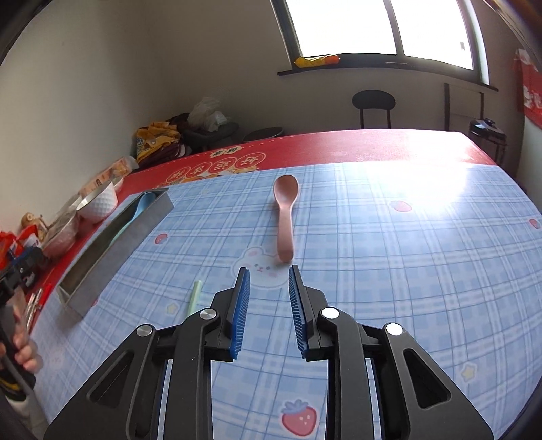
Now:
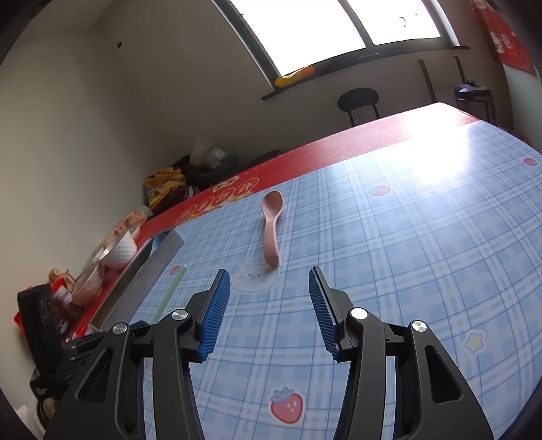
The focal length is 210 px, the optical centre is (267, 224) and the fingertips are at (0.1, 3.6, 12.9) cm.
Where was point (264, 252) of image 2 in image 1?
[276, 243]
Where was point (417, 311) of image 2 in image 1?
[429, 338]
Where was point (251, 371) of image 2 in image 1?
[259, 378]
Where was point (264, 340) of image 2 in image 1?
[275, 346]
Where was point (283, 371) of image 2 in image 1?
[297, 383]
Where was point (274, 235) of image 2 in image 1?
[290, 227]
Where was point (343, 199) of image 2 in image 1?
[364, 204]
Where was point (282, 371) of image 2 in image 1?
[296, 383]
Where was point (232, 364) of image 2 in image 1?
[237, 368]
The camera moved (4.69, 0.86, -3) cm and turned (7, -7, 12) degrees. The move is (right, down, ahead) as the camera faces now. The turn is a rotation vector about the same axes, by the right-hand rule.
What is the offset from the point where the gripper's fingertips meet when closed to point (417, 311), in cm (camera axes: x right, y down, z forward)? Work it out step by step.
Same point in image 1: (429, 338)
Lens distortion: too large to triangulate
Depth: about 11.1 cm
Right of the camera: about 10.6 cm
Down from the camera: about 6.2 cm
From the fingertips = (right, down, depth) - fingertips = (10.6, 6.2, 11.1) - (0.1, 3.6, 12.9) = (10.5, 2.6, -1.8) cm
If I closed now, would that point be between the fingertips? no
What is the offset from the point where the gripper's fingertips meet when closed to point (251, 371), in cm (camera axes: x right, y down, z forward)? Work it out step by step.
Same point in image 1: (259, 378)
Lens distortion: too large to triangulate
Depth: about 14.0 cm
Right of the camera: about -1.3 cm
Down from the camera: about 11.9 cm
From the fingertips = (right, down, depth) - fingertips = (-1.3, 11.9, 14.0) - (0.1, 3.6, 12.9) = (-1.4, 8.3, 1.1) cm
If I closed now, would that point be between the fingertips? no
